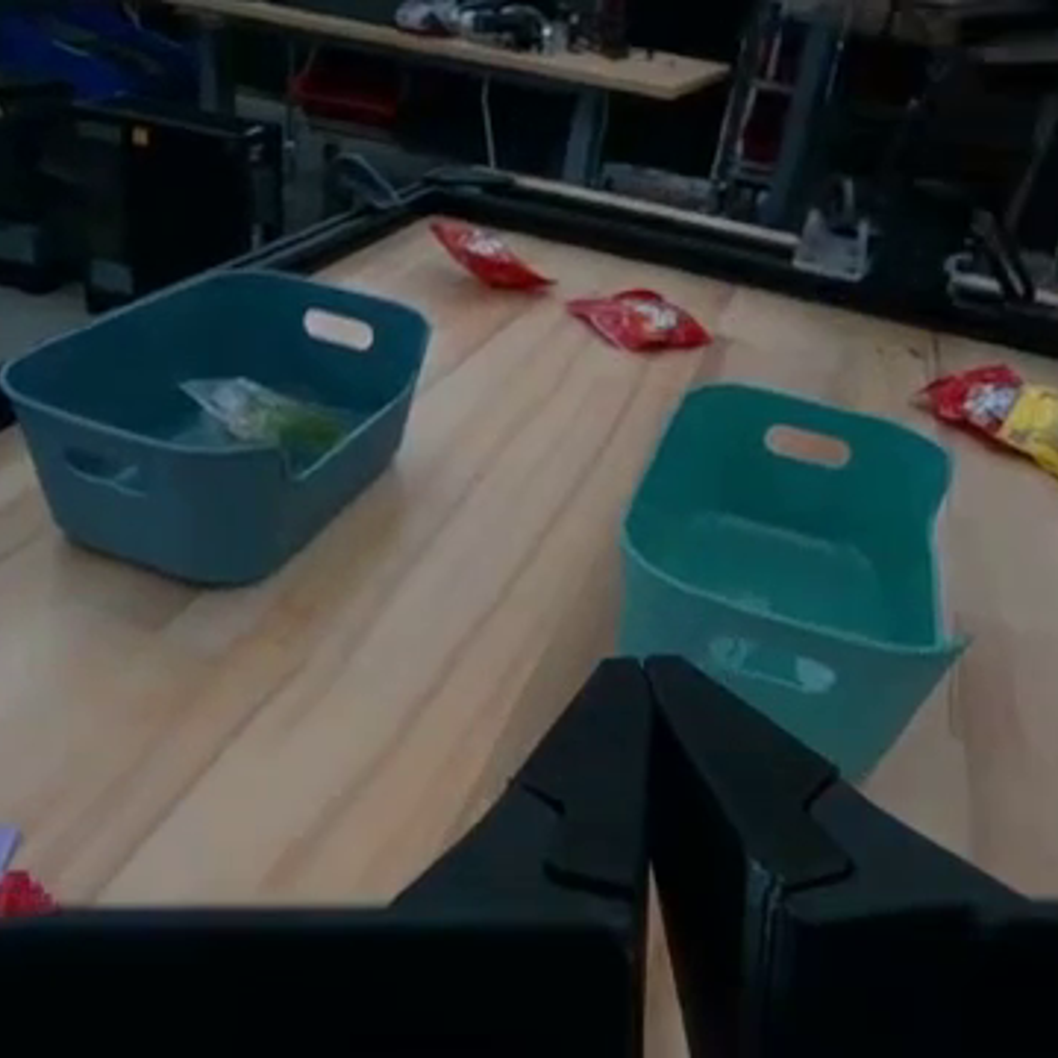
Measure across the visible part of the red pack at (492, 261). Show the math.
Actual size ≈ 7.3 cm
Edge pixels: (445, 221), (526, 289)
Apparent size = √((526 - 445)² + (289 - 221)²) = 106 px
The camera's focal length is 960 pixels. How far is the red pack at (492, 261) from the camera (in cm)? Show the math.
Depth = focal length × actual size / apparent size = 960 × 7.3 / 106 = 66.1 cm
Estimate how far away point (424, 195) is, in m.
0.74
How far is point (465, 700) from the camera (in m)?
0.29
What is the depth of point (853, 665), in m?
0.25
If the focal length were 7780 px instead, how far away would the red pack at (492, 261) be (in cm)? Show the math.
Depth = focal length × actual size / apparent size = 7780 × 7.3 / 106 = 535.8 cm
